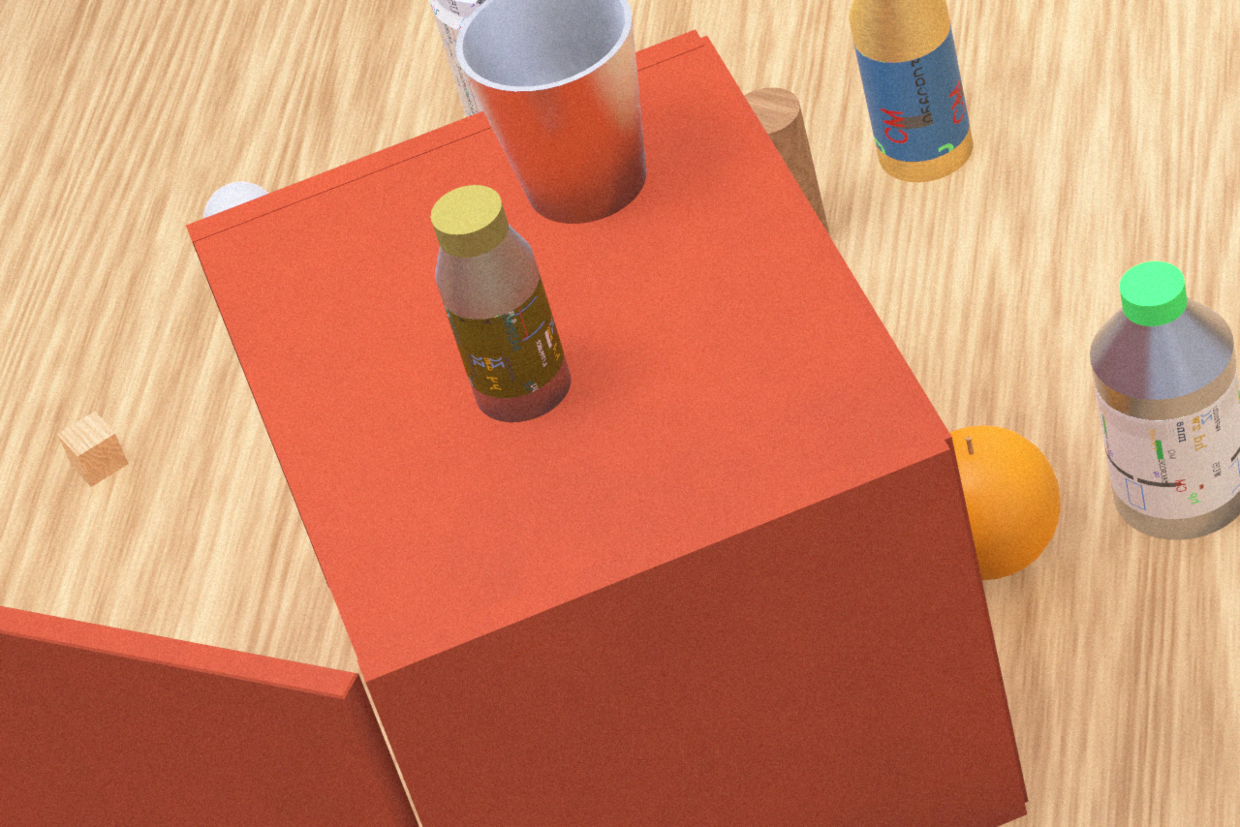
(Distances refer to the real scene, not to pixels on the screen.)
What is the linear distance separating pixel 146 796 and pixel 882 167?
0.612 metres

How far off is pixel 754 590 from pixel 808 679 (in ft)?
0.214

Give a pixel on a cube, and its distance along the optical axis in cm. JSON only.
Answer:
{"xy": [93, 448], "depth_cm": 194.2}

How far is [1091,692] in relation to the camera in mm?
1712

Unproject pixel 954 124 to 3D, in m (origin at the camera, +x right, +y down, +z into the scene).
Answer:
(0.180, -0.155, 1.969)

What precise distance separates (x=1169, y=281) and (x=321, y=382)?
396 millimetres

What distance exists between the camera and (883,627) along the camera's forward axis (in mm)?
1559

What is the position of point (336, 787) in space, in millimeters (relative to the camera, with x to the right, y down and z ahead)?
(-118, 156, 1531)

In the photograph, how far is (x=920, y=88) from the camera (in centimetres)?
194.2

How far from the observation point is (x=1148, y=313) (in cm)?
168.8

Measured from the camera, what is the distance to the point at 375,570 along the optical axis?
152.4 cm

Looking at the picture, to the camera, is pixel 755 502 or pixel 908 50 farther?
pixel 908 50

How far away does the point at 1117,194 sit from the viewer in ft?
6.392

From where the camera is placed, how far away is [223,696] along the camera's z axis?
1.513 meters

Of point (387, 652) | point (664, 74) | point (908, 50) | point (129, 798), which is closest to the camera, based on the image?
point (387, 652)

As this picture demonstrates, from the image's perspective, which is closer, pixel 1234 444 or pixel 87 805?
pixel 87 805

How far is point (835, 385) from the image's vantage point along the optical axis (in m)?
1.544

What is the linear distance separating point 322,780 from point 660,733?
0.474ft
